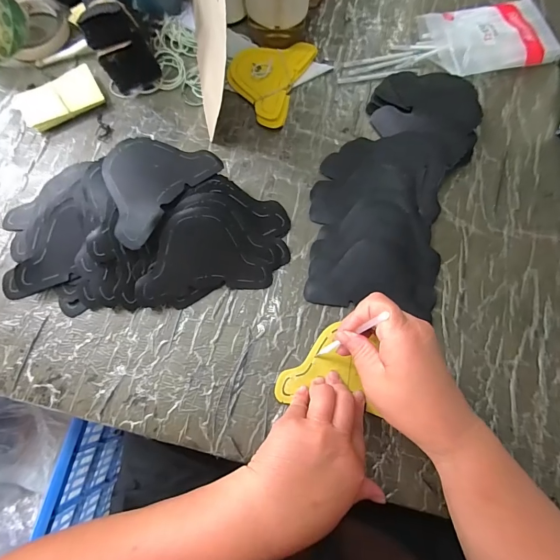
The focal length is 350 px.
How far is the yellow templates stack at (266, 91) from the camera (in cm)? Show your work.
Opposite edges: (229, 64), (311, 63)
Physical size ~ 10.7 cm
Size in pixels = sqrt((311 - 229)**2 + (64 - 63)**2) = 82 px
Distance from the camera = focal length * physical size / size in pixels = 350 * 10.7 / 82 = 45.7 cm
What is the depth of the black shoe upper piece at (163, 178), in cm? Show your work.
Opposite edges: (118, 241), (212, 153)
Physical size ~ 13.0 cm
Size in pixels = sqrt((212 - 118)**2 + (241 - 153)**2) = 129 px
Distance from the camera = focal length * physical size / size in pixels = 350 * 13.0 / 129 = 35.3 cm
